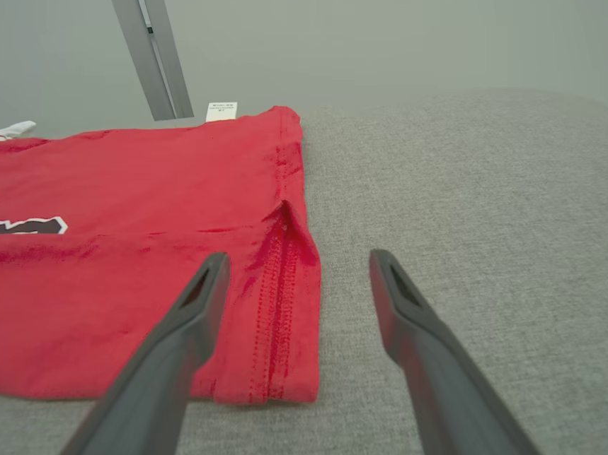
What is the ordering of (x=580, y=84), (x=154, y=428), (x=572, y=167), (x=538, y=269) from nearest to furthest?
(x=154, y=428) → (x=538, y=269) → (x=572, y=167) → (x=580, y=84)

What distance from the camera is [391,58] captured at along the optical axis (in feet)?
2.01

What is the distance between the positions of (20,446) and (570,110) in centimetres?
44.5

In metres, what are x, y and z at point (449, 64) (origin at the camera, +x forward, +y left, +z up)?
(0.627, -0.255, 0.287)

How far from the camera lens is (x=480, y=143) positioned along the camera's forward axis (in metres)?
0.27

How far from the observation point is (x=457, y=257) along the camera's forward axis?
17.9 centimetres

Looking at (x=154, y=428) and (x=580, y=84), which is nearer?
(x=154, y=428)

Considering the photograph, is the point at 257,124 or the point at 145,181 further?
the point at 257,124

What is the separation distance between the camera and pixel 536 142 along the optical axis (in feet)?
0.88

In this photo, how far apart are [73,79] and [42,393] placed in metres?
0.63

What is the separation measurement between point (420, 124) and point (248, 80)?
410 millimetres

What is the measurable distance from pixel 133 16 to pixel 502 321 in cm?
64.1

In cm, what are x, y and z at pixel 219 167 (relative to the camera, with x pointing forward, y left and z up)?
(24.6, 6.0, 4.2)

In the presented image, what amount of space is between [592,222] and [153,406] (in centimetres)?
23.5

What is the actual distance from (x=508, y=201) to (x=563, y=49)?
2.007 feet

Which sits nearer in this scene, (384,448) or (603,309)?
(384,448)

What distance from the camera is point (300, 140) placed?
25.6 cm

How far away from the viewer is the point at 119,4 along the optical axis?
524 millimetres

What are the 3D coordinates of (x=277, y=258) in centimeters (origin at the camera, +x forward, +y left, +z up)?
(17.0, 1.3, -1.5)

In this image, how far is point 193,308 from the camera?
82 millimetres

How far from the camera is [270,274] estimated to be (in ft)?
0.53

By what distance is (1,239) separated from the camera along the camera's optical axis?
7.22 inches

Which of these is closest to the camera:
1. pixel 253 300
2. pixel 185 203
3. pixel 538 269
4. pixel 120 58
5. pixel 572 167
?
pixel 253 300
